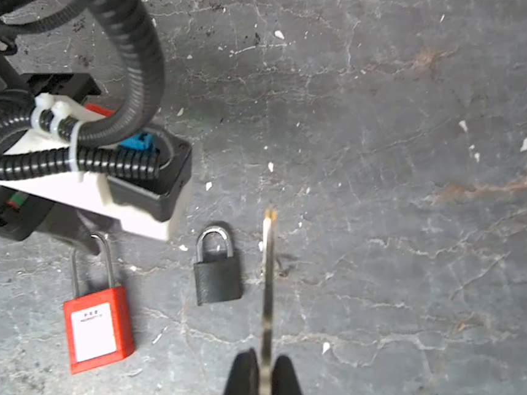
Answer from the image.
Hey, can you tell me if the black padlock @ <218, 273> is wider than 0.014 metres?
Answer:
yes
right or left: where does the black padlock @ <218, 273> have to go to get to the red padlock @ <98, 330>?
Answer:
left
